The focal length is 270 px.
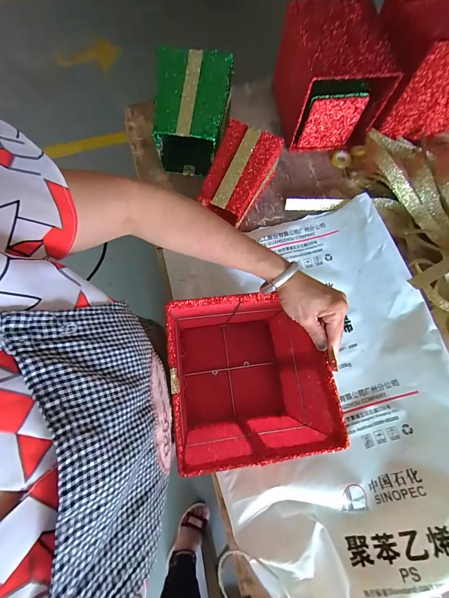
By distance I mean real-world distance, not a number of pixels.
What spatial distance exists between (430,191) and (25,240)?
0.822 metres

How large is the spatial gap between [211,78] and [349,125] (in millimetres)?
366

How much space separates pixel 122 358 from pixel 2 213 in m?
0.131

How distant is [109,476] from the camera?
174 millimetres

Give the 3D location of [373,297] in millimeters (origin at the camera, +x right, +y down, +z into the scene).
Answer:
(344, -3, 626)

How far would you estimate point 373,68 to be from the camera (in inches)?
22.09

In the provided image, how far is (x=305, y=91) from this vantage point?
0.583 m

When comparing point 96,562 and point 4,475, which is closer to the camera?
point 4,475

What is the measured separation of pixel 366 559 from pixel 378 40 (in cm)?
103.0

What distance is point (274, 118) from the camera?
77.4 centimetres

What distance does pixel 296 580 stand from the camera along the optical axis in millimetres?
474

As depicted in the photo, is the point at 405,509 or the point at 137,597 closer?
the point at 137,597

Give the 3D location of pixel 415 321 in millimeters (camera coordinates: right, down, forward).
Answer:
(416, 49, 592)

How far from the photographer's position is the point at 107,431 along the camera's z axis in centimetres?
18.2

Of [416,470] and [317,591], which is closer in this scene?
[317,591]

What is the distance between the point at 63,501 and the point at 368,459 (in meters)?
0.580

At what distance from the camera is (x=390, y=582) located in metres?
0.461

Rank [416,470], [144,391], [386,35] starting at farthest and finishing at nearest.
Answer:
[386,35] → [416,470] → [144,391]

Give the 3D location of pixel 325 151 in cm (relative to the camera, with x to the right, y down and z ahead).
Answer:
(28.4, -41.7, 75.3)

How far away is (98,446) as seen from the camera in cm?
17.3

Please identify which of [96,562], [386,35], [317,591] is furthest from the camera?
[386,35]

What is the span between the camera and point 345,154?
73.2 centimetres

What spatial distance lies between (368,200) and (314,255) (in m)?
0.177
